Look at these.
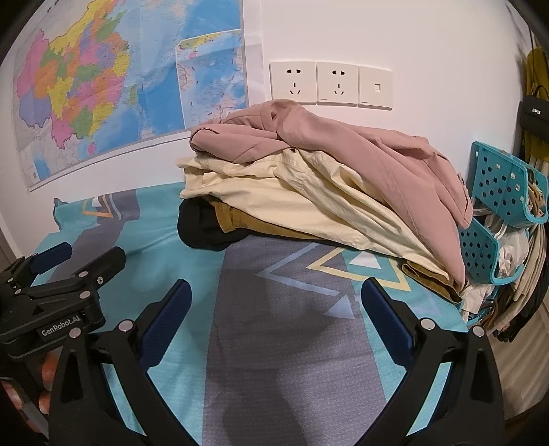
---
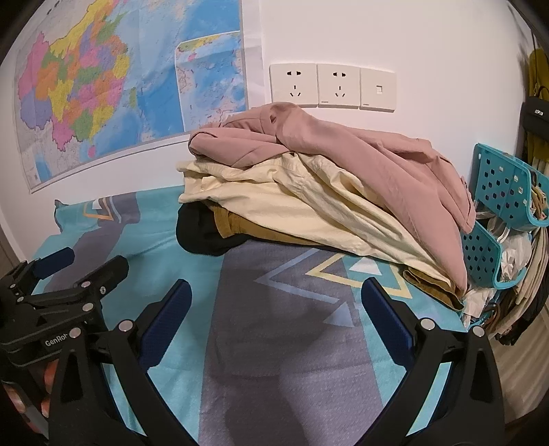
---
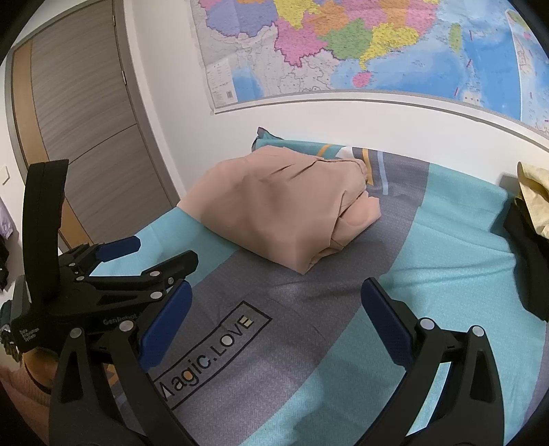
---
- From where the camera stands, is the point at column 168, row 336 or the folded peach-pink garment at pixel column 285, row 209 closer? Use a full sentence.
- Of the point at column 168, row 336 and the folded peach-pink garment at pixel column 285, row 209, the one in front from the camera's view is the point at column 168, row 336.
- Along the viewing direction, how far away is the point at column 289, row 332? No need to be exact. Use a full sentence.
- The point at column 289, row 332 sits 17 centimetres from the camera.
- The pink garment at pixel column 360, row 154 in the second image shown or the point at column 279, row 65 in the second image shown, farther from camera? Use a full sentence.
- Of the pink garment at pixel column 360, row 154 in the second image shown and the point at column 279, row 65 in the second image shown, the more remote from the camera is the point at column 279, row 65 in the second image shown.
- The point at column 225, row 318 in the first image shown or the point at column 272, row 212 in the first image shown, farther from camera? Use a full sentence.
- Between the point at column 225, row 318 in the first image shown and the point at column 272, row 212 in the first image shown, the one lying at greater depth is the point at column 272, row 212 in the first image shown.
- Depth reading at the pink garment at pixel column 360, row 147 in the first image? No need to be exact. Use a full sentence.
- The pink garment at pixel column 360, row 147 in the first image sits 21 centimetres from the camera.
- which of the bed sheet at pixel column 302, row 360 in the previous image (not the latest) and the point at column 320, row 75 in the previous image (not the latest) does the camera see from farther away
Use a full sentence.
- Between the bed sheet at pixel column 302, row 360 in the previous image (not the latest) and the point at column 320, row 75 in the previous image (not the latest), the greater distance from the camera belongs to the point at column 320, row 75 in the previous image (not the latest).
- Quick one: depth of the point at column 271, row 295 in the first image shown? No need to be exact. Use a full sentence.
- The camera sees the point at column 271, row 295 in the first image shown at a depth of 24 centimetres.
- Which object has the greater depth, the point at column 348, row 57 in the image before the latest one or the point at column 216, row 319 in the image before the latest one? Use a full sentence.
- Between the point at column 348, row 57 in the image before the latest one and the point at column 216, row 319 in the image before the latest one, the greater distance from the camera belongs to the point at column 348, row 57 in the image before the latest one.
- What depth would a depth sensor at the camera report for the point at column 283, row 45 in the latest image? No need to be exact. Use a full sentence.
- The camera is separated from the point at column 283, row 45 in the latest image by 32 centimetres.
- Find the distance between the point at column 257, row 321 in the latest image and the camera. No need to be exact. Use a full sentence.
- The camera is separated from the point at column 257, row 321 in the latest image by 18 centimetres.
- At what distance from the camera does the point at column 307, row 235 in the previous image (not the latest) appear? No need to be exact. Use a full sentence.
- Looking through the camera, the point at column 307, row 235 in the previous image (not the latest) is about 27 centimetres away.
